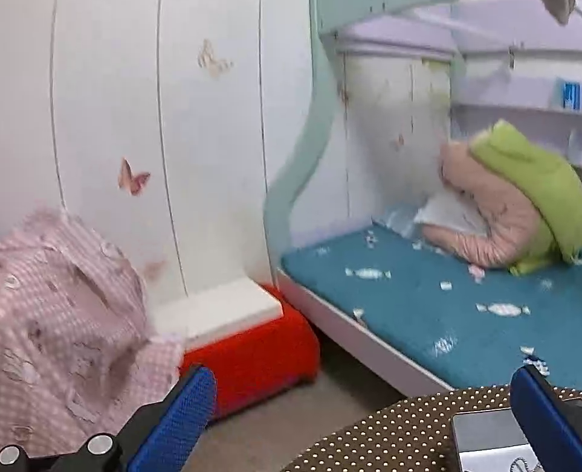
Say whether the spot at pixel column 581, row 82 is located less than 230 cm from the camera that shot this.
Yes.
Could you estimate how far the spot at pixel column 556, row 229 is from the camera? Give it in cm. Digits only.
109.3
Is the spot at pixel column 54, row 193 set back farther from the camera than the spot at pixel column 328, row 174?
No.
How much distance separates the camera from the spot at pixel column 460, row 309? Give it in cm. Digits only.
103.6
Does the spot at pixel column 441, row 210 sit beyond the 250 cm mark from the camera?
No.
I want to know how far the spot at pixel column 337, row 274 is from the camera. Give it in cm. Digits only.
136.1
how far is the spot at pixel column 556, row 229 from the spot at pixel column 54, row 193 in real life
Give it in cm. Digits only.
179.9
